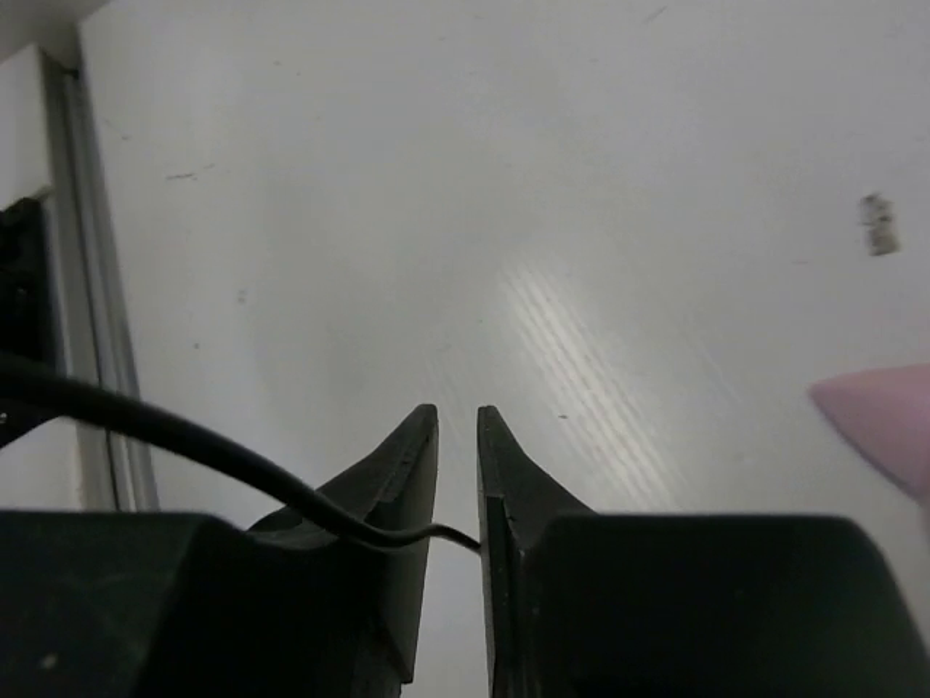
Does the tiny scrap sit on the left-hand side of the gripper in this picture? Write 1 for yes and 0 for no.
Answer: 0
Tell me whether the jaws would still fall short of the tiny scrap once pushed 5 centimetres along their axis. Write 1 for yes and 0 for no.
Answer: 1
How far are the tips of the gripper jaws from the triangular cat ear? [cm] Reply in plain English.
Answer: The triangular cat ear lies roughly 16.8 centimetres from the fingertips.
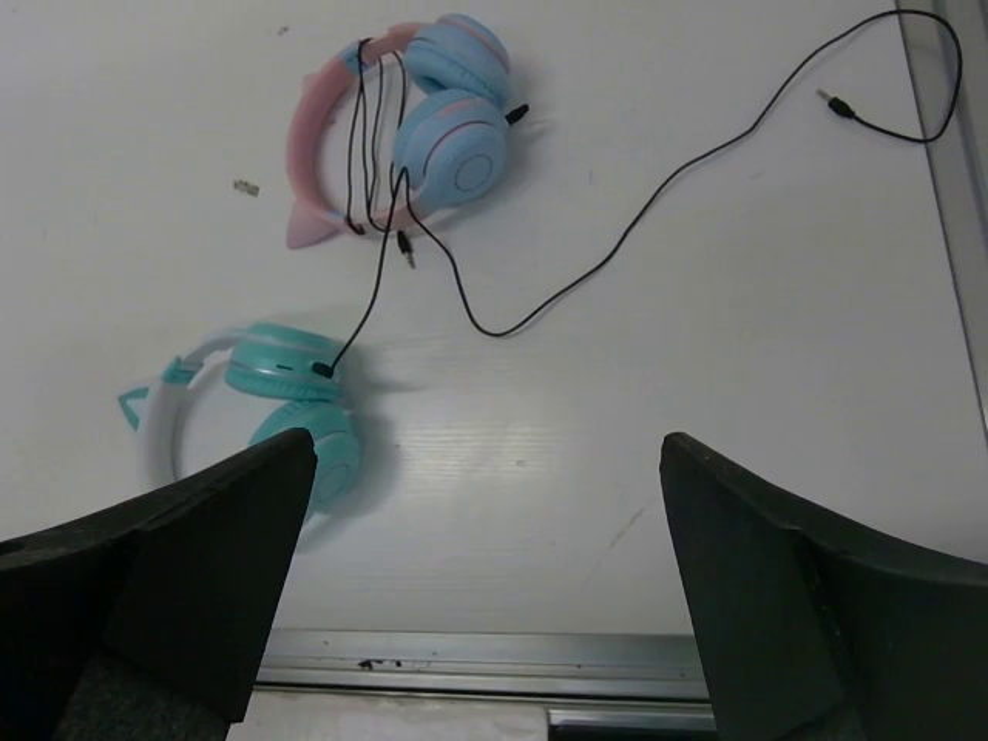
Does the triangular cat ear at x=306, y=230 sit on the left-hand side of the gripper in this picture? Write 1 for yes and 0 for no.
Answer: 1
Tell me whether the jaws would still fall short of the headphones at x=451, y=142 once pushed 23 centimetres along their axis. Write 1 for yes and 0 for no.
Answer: 1
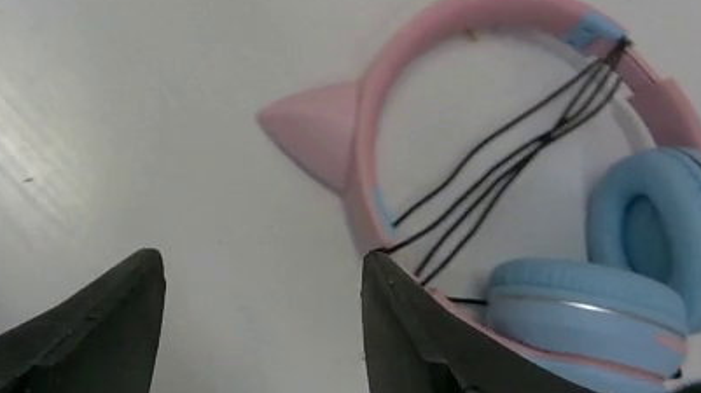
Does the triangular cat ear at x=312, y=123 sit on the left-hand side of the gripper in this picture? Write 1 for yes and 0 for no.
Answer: 0
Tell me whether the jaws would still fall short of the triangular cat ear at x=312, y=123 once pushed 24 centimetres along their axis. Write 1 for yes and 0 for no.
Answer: 0
